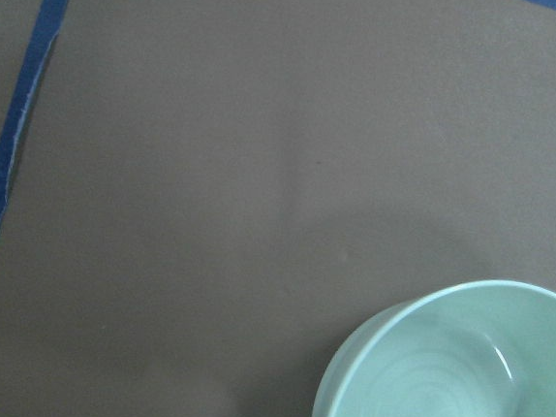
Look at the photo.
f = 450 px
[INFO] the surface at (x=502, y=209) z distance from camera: 19.4 centimeters
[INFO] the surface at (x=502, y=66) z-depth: 19.8 centimeters
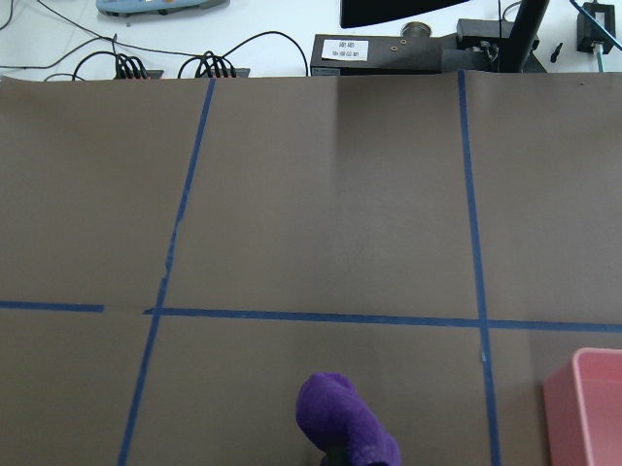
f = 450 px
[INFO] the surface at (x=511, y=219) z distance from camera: 59.3 centimeters
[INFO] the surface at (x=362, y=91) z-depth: 71.2 centimeters
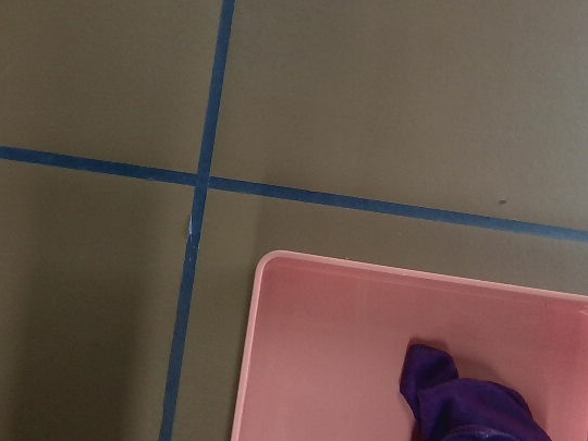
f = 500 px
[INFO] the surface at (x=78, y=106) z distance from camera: 40.4 centimeters
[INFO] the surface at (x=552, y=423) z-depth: 43.4 centimeters
